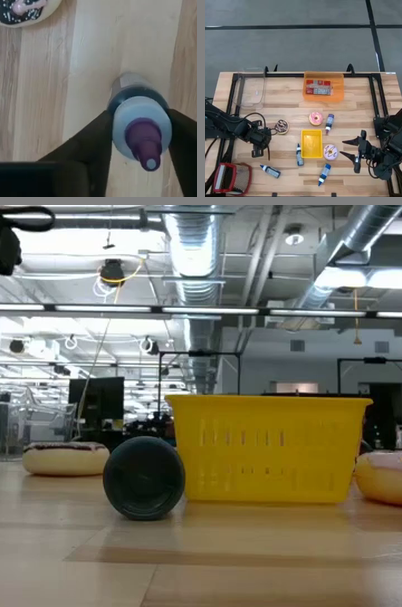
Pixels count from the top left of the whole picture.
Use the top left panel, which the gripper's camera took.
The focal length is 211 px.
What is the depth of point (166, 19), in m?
0.19
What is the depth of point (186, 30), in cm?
18.8
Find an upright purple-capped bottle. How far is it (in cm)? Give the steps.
Position in the image: (140, 128)
Opposite edges: (113, 125), (168, 117)
Size in pixels = sqrt((168 - 113)**2 + (125 - 117)**2) = 56 px
True size ~ 2.4 cm
Depth = focal length * true size / size in pixels = 211 * 2.4 / 56 = 9.0 cm
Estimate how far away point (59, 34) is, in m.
0.18
